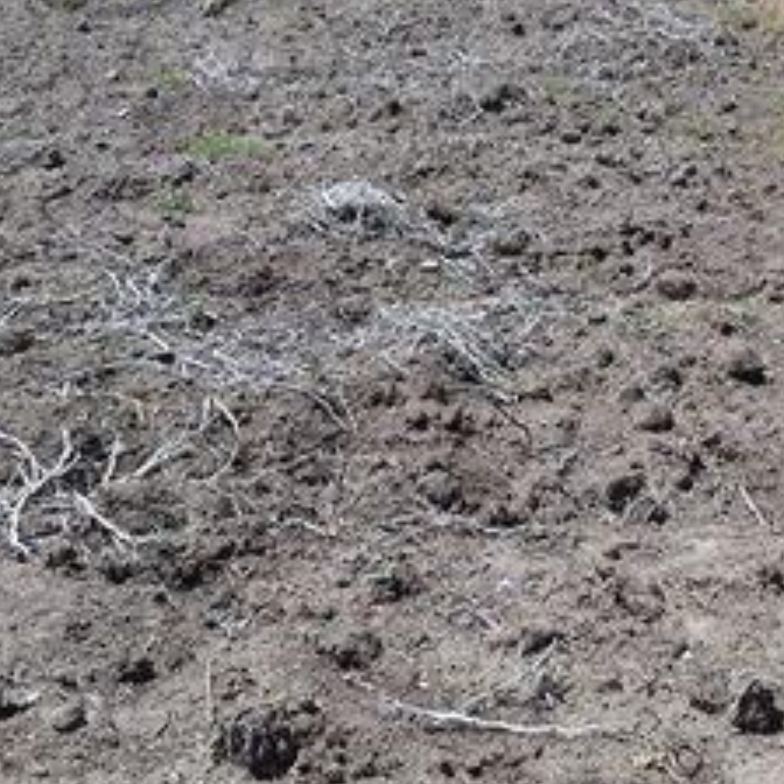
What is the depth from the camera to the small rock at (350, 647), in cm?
446.7
